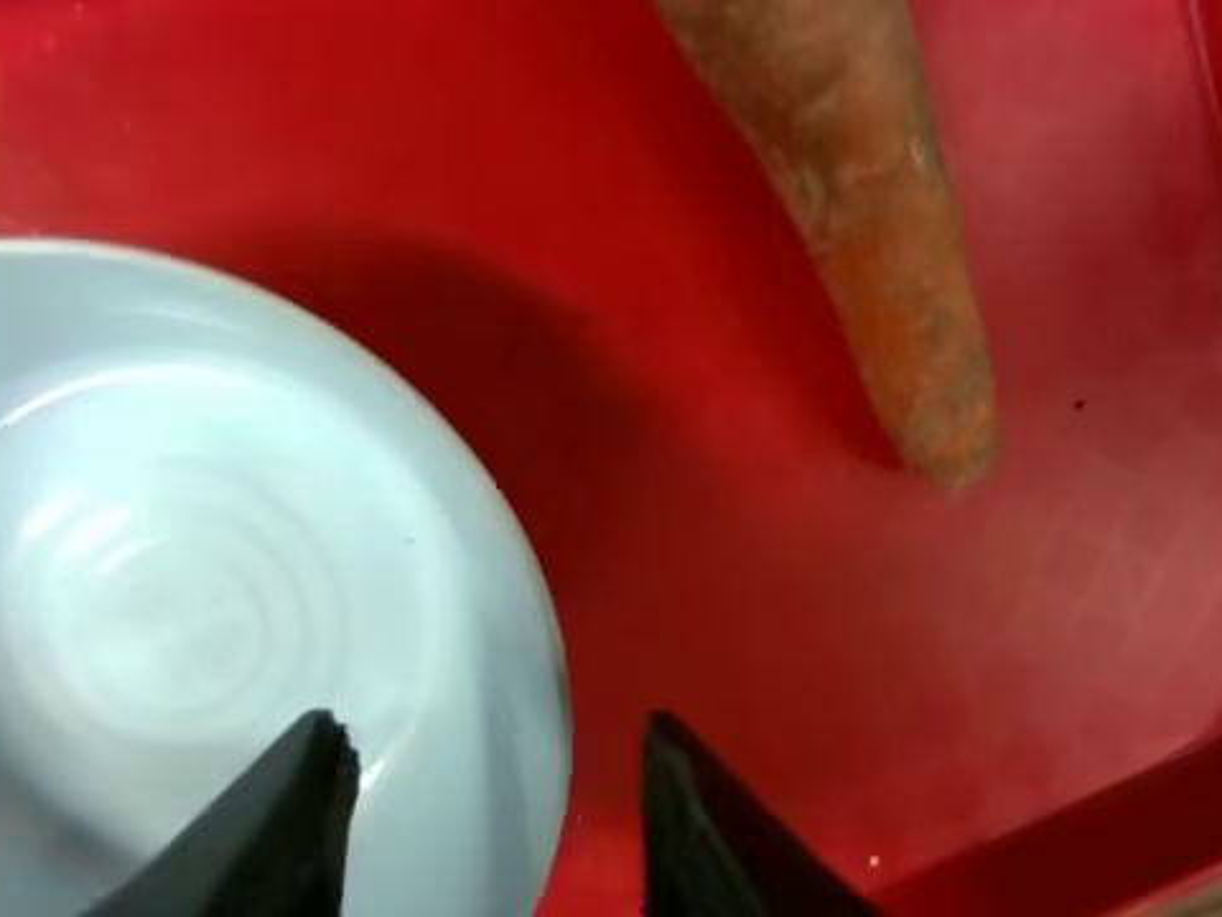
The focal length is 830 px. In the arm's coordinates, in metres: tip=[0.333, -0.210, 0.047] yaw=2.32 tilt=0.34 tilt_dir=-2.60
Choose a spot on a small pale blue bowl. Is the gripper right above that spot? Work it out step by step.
Small pale blue bowl: at (64, 587)
Where the gripper would land: (477, 667)
Error right in the image ≈ -0.063 m
Error up in the image ≈ 0.010 m
Image right, in the arm's axes = (cos(yaw), sin(yaw)) = (cos(2.32), sin(2.32)) = (-0.681, 0.732)
Image up, in the arm's axes = (-sin(yaw), cos(yaw)) = (-0.732, -0.681)
Move = error right * image right + error up * image up = -0.063 * (-0.681, 0.732) + 0.010 * (-0.732, -0.681) = (0.036, -0.053) m
Goal = tip + move = (0.333, -0.210) + (0.036, -0.053) = (0.369, -0.263) m
Length of the move = sqrt(0.036^2 + (-0.053)^2) = 0.064 m
Lined up (within 0.02 m)? 0.064 >= 0.02, so no
